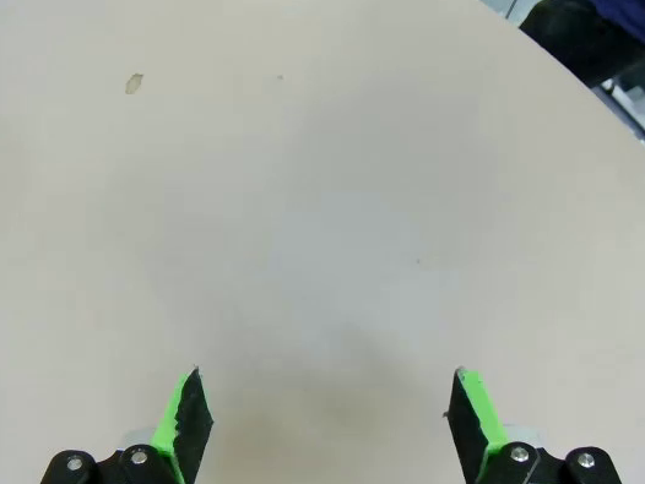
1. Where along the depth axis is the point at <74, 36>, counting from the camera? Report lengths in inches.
Roughly 10.4 in.
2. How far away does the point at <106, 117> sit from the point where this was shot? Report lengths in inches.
Approximately 10.1 in.
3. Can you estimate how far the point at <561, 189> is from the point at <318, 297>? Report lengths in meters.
About 0.195 m apart.
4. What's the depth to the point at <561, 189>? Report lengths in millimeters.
Approximately 293 mm.
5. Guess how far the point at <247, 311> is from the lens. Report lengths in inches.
Looks like 9.7 in.
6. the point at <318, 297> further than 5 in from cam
Yep.
